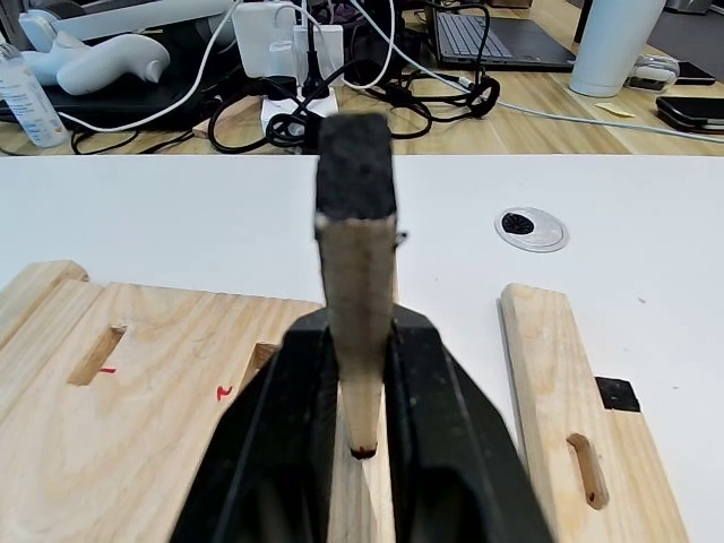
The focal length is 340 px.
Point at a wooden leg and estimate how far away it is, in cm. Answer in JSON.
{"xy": [356, 273], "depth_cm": 5.8}
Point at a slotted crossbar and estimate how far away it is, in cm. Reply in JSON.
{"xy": [562, 379], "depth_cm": 17.9}
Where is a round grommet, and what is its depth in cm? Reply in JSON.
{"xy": [532, 226], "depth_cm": 29.3}
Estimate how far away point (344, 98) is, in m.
0.490
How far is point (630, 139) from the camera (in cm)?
41.3
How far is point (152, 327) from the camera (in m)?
0.194
